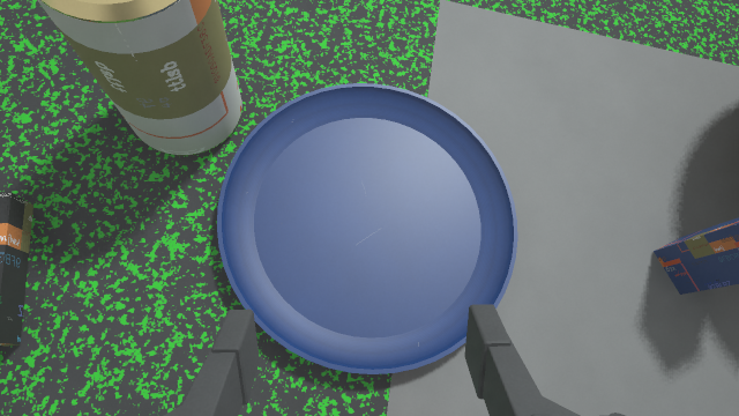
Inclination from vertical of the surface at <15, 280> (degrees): 0 deg
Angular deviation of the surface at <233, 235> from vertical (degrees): 58 deg
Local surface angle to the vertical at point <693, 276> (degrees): 0 deg
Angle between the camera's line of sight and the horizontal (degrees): 70 deg
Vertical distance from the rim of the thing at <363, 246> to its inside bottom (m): 0.010 m
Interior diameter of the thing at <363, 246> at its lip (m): 0.168 m
